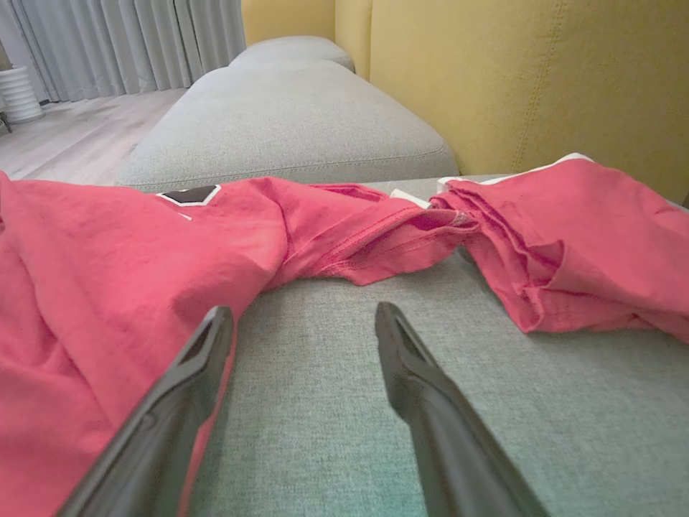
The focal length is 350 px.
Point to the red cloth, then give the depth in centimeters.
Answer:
(113, 252), 13.8 centimeters

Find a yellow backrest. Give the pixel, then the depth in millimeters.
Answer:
(520, 72), 480 millimeters

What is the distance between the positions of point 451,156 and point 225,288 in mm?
529

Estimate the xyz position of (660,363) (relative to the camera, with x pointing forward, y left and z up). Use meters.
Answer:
(0.173, -0.145, -0.049)

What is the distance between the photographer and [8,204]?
133mm

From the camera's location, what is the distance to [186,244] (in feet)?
0.486

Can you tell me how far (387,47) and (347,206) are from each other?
1.079 m

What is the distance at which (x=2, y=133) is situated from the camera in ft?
7.109

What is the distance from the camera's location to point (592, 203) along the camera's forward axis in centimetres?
22.9

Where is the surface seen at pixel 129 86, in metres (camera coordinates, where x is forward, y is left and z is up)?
(3.042, 1.915, 1.546)

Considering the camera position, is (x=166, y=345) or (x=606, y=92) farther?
(x=606, y=92)

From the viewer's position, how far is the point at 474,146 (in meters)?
0.582

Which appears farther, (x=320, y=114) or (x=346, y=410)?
(x=320, y=114)

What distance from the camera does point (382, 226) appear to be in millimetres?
202

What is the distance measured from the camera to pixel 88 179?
139.9cm

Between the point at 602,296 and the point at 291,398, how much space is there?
14.2 cm

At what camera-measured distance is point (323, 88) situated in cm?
81.5

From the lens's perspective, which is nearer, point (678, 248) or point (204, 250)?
point (204, 250)

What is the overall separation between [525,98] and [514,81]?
2.7cm
